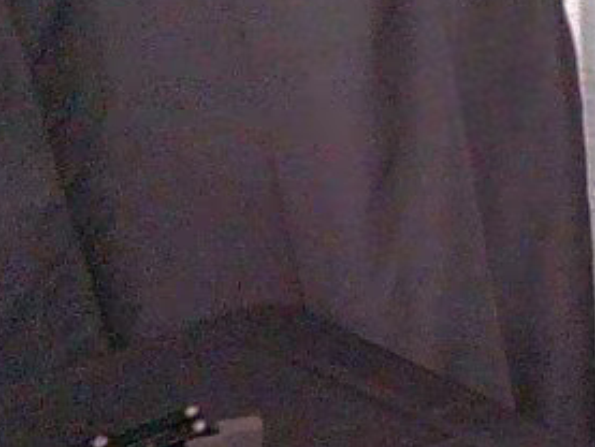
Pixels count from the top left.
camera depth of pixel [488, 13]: 80 centimetres
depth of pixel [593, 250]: 87 centimetres
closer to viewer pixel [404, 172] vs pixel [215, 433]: Pixel [215, 433]
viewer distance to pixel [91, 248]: 79 centimetres
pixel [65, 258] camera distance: 78 centimetres
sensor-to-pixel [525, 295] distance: 87 centimetres
